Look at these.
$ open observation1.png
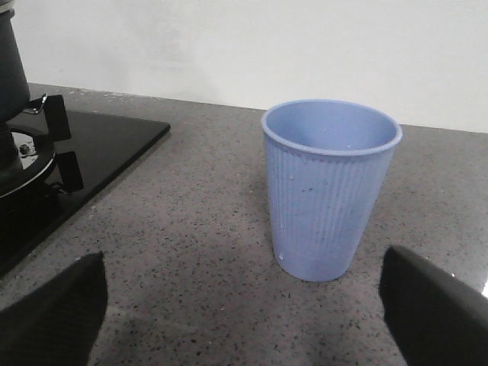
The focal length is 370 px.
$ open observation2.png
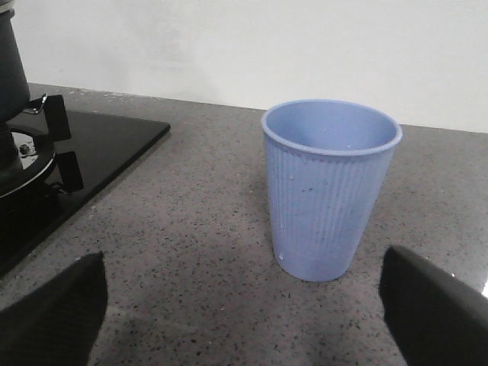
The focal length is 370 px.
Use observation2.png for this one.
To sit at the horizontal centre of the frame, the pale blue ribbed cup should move left.
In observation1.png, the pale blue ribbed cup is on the right.
